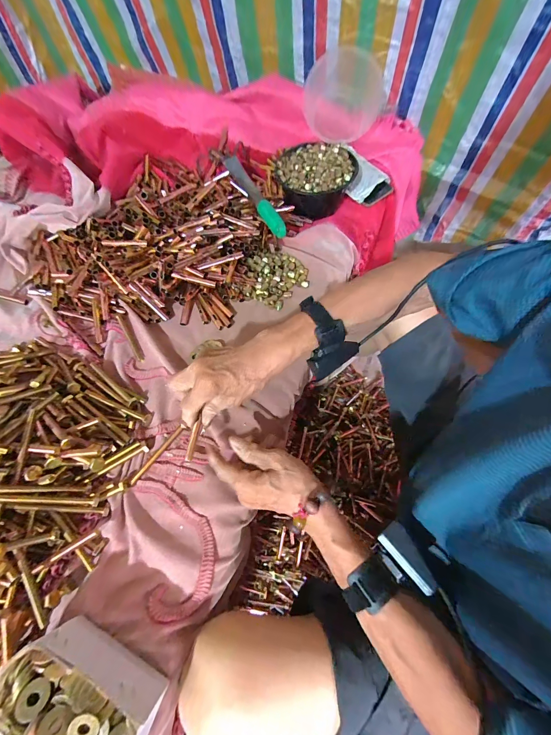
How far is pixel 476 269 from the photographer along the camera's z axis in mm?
289

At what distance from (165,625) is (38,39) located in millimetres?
1298

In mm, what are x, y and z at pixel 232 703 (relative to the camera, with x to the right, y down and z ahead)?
(-41, 315, 263)

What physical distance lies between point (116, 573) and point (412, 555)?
342mm

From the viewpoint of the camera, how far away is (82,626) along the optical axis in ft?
0.973

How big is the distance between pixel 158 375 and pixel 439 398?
0.471m

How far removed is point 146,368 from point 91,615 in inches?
12.62

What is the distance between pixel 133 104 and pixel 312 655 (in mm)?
1100

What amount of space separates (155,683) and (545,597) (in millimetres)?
354

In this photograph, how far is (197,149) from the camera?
772mm

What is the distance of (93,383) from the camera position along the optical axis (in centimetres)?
44.3

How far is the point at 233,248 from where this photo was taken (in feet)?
1.746

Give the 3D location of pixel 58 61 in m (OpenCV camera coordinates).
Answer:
(-0.607, -0.851, 0.810)

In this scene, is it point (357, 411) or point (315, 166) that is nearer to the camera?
point (315, 166)

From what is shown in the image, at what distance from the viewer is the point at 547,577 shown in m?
0.204

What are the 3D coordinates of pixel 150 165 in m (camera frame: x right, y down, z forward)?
(-0.301, -0.483, 0.696)

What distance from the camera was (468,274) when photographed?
0.967ft

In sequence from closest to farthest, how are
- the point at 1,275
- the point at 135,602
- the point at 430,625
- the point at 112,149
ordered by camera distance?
the point at 430,625
the point at 135,602
the point at 1,275
the point at 112,149

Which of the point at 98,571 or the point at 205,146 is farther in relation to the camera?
the point at 205,146

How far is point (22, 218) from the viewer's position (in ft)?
1.787

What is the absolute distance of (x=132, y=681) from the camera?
0.267 m

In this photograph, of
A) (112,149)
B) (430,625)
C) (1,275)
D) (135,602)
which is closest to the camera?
(430,625)

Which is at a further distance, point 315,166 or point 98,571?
point 315,166
